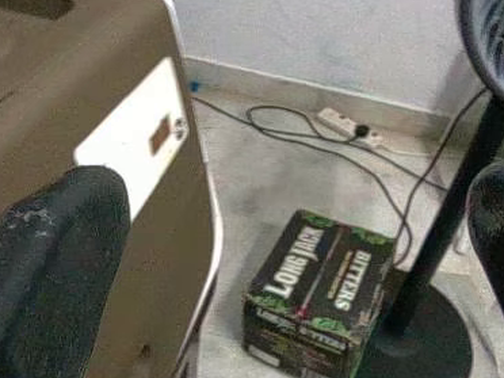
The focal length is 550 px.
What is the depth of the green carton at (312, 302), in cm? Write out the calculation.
Actual size: about 26.8 cm
Edges: (288, 371), (342, 222)
Apparent size = sqrt((342 - 288)^2 + (371 - 222)^2) = 158 px
Distance = focal length * actual size / apparent size = 550 * 26.8 / 158 = 93.3 cm
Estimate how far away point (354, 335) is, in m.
0.815
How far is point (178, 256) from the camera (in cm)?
32.9
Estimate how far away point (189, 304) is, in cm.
35.3
